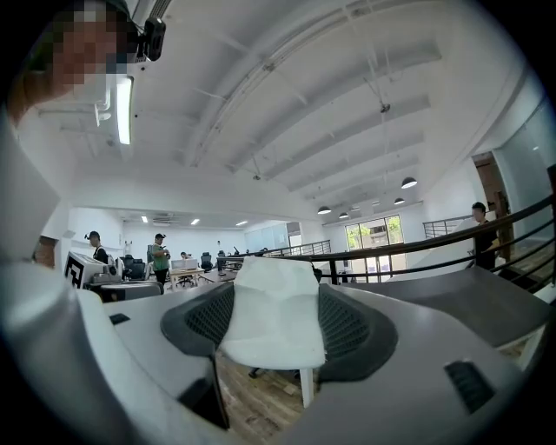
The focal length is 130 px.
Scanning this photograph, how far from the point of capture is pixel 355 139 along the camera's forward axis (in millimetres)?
3263

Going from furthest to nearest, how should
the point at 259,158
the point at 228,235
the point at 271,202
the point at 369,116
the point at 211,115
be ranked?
1. the point at 228,235
2. the point at 271,202
3. the point at 259,158
4. the point at 369,116
5. the point at 211,115

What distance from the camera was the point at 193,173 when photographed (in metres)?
3.27

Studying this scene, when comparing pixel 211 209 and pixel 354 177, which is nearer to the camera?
pixel 211 209

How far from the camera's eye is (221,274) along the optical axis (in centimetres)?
241.9

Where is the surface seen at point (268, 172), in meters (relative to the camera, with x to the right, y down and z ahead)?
(-0.359, -1.952, 4.942)

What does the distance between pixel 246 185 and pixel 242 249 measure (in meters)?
3.96

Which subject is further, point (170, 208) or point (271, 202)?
point (271, 202)

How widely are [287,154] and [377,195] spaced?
5585 millimetres

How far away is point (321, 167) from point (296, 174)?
106.5cm

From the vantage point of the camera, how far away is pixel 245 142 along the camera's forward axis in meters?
3.14

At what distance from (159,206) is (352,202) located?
854.5cm

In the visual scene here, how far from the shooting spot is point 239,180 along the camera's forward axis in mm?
4372

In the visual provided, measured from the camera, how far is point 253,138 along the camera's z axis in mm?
3046

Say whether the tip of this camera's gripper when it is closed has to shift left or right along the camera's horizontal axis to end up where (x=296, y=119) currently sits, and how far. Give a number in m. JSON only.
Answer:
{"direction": "right", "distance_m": 0.427}

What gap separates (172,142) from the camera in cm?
236.6

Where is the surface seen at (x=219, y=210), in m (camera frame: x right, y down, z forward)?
(-1.735, -0.346, 3.740)

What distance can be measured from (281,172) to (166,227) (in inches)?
258.92

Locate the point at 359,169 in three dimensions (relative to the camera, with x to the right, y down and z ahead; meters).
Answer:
(3.398, -2.171, 4.706)

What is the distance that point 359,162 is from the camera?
13.519 ft

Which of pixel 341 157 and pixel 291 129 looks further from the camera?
pixel 341 157

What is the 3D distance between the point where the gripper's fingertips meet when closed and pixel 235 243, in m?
7.39

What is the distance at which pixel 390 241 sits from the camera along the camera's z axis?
225.09 inches

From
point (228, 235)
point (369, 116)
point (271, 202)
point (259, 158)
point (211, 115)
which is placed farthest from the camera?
point (228, 235)

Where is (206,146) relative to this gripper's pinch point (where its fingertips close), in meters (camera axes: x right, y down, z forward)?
(-1.654, -1.834, 2.501)

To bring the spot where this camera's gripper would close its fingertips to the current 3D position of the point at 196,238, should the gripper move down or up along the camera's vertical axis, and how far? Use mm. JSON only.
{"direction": "down", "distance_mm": 825}

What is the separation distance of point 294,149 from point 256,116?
168.1cm
